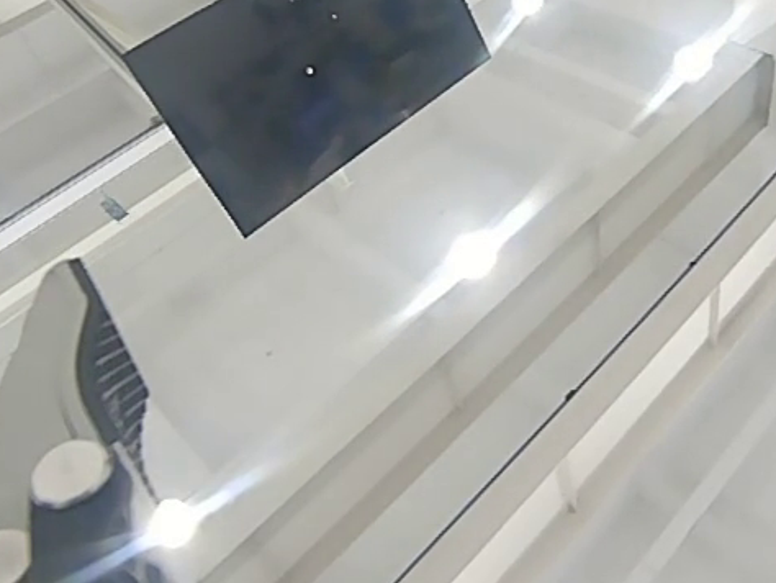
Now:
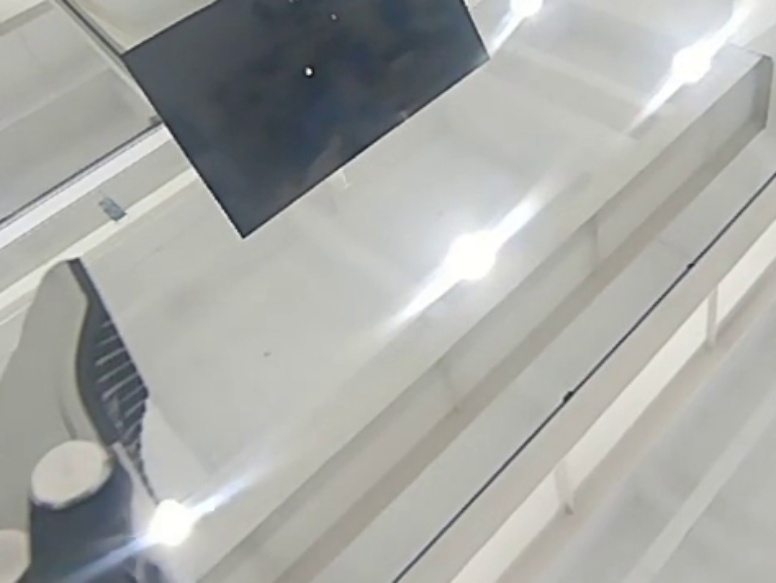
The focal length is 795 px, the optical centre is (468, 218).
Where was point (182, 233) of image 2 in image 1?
[184, 233]
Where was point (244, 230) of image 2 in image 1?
[246, 229]
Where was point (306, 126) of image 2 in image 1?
[308, 126]
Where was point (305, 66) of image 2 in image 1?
[306, 65]
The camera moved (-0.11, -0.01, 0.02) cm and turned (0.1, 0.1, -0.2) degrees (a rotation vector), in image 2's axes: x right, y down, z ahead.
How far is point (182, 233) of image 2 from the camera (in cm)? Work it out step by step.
Match in image 1: (184, 233)
Lens distortion: small
Corrected for the turn = (184, 233) rotated by (-0.1, -0.1, 0.2) degrees = (182, 233)
Shift in x = 182 - 182 = 0 px, too small to triangulate
Estimated depth ≈ 632.4 cm
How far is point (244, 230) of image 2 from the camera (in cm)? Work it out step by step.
Match in image 1: (246, 229)
Lens distortion: small
Corrected for the turn = (246, 229) rotated by (-0.1, -0.1, 0.2) degrees = (244, 230)
Shift in x = 244 - 244 = 0 px, too small to triangulate
Estimated depth ≈ 302.2 cm
